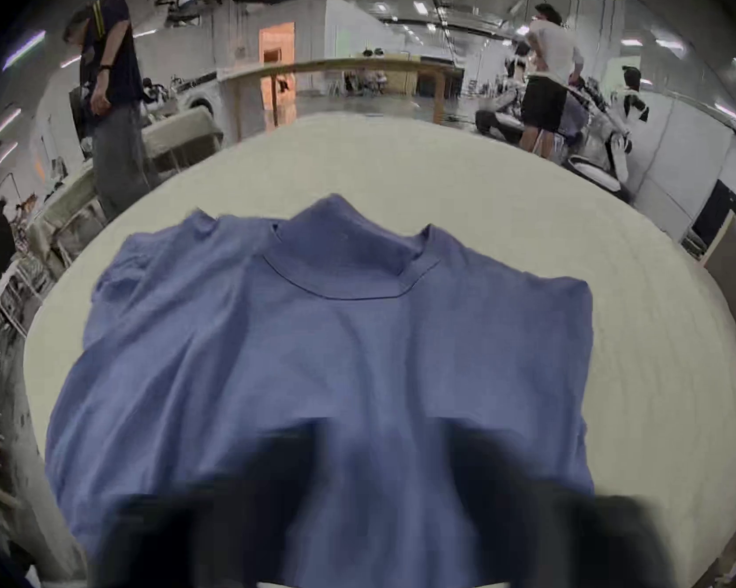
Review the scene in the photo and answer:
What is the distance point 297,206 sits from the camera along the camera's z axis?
0.984ft

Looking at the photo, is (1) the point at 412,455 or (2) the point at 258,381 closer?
(1) the point at 412,455

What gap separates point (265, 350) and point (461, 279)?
0.546 ft

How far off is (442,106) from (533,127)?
120.4 cm

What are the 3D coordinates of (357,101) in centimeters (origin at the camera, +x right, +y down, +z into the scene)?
(-29.7, -423.3, 446.9)

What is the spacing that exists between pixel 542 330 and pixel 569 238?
0.762 feet

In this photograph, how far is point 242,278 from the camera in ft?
0.643

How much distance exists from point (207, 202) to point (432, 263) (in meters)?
0.345

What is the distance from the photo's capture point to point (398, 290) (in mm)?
200

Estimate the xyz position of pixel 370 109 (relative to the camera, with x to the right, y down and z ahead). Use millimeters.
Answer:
(-13, -3322, 3742)

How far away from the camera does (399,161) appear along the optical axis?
0.421 m

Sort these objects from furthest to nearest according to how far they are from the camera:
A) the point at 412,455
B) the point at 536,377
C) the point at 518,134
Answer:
the point at 518,134
the point at 536,377
the point at 412,455

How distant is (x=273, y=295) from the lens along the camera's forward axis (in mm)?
195

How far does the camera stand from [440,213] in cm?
29.4

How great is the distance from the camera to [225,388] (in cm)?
14.9

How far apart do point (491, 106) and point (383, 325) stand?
3.820 metres

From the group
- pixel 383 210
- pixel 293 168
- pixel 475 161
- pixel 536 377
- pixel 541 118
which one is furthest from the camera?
pixel 541 118

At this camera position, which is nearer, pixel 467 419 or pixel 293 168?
pixel 467 419

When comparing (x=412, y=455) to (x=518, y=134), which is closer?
(x=412, y=455)

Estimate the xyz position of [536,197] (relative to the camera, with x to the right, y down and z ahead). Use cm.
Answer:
(30.8, -18.8, 37.7)

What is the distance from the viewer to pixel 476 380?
14.6cm

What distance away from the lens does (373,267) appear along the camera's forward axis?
0.702ft

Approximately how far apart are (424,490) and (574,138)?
328.6 centimetres
